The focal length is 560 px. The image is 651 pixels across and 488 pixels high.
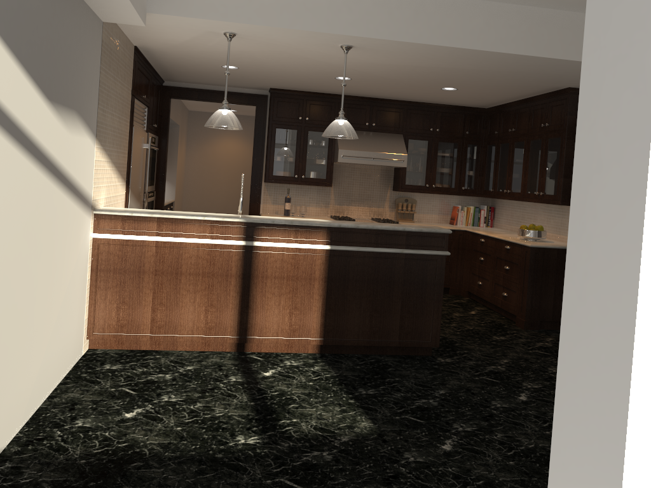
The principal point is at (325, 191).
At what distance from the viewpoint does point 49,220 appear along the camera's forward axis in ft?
10.6

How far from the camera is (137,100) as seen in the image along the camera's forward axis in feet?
19.1

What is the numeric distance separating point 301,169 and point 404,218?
1.68 metres

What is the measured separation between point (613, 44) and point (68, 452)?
3.02 m

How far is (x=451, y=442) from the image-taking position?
10.5 feet

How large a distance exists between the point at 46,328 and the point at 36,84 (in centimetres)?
143

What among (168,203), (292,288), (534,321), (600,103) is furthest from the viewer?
(168,203)

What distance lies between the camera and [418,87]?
658 centimetres

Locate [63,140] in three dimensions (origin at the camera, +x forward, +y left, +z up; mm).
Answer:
(3395, 1586, 308)

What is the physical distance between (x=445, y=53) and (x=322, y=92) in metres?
2.88

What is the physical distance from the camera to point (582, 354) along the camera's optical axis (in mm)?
794

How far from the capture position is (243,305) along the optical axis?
4.46 metres

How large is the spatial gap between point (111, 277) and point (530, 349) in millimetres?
3744

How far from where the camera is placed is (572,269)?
83 centimetres

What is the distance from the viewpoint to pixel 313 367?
14.1 ft

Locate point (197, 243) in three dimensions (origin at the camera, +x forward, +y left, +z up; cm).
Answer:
(438, 100, -41)

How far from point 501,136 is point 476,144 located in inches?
20.9

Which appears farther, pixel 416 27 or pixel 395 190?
pixel 395 190

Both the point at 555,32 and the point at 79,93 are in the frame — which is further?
the point at 555,32

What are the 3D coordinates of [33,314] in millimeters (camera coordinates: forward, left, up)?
(3074, 1600, -675)

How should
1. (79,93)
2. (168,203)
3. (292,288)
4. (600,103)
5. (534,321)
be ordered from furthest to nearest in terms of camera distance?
(168,203) > (534,321) > (292,288) > (79,93) > (600,103)

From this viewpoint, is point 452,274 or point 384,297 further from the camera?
point 452,274

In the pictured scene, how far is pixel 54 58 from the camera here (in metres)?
3.15
